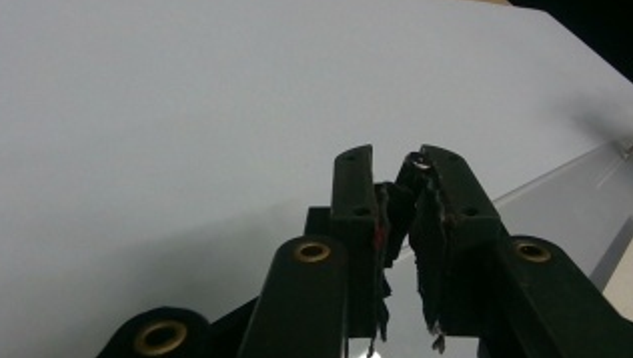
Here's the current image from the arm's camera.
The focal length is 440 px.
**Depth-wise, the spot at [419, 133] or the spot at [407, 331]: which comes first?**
the spot at [407, 331]

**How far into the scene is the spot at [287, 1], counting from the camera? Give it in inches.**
10.5 inches

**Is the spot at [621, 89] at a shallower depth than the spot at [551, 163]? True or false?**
false

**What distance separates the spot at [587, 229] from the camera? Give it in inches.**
9.0 inches

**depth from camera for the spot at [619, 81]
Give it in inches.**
19.0 inches

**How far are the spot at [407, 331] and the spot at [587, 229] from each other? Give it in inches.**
6.0 inches

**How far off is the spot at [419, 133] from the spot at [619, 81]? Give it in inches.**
16.2 inches

